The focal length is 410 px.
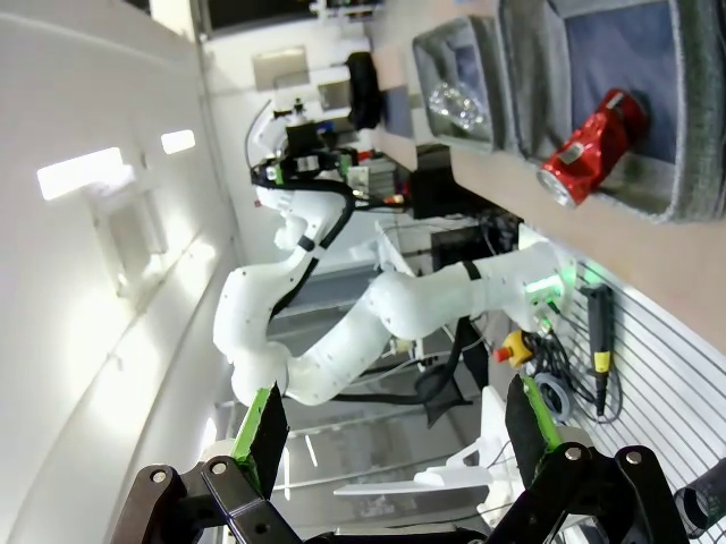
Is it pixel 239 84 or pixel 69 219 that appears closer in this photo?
pixel 69 219

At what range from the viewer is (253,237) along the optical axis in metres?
5.718

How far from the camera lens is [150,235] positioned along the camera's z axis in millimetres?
2869

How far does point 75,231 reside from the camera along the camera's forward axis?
6.296 ft

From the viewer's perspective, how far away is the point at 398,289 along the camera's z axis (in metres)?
0.776

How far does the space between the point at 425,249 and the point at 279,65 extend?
346.3 centimetres

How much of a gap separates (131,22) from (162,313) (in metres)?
2.623

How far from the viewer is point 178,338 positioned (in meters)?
3.095

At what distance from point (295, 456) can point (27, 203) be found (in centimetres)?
303.7

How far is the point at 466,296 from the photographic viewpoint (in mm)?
801

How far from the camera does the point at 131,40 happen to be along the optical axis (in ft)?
9.189

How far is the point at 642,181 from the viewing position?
1.134 ft

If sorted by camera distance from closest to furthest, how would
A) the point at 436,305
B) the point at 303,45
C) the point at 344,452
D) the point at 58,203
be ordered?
the point at 436,305
the point at 58,203
the point at 344,452
the point at 303,45

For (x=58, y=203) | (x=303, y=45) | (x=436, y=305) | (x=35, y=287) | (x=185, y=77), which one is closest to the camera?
(x=436, y=305)

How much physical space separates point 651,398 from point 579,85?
1.665ft

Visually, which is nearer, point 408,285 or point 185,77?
point 408,285

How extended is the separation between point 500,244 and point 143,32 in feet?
12.122

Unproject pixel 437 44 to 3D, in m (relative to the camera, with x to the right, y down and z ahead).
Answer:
(0.156, -0.478, 0.741)

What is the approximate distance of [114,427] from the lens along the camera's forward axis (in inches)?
75.40

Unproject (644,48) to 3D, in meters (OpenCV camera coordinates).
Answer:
(0.271, -0.221, 0.283)

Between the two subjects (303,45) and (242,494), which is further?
(303,45)

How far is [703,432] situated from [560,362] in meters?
0.397

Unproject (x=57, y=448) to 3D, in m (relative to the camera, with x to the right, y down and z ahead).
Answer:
(-1.361, 0.755, 1.403)
